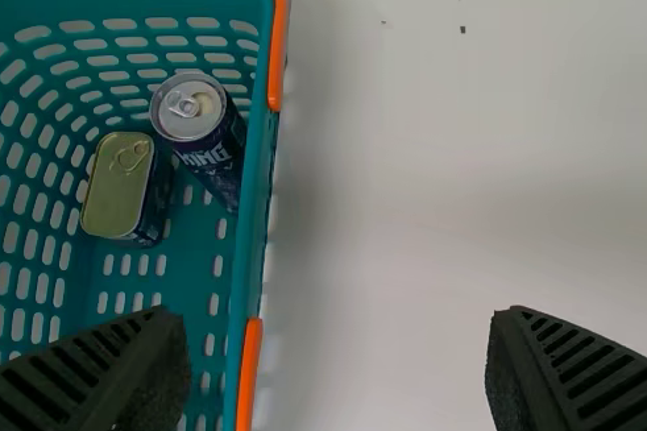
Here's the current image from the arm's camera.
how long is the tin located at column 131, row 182 I make the tin located at column 131, row 182 about 10.1 cm.
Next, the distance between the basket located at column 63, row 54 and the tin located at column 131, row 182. Around 11.3 cm.
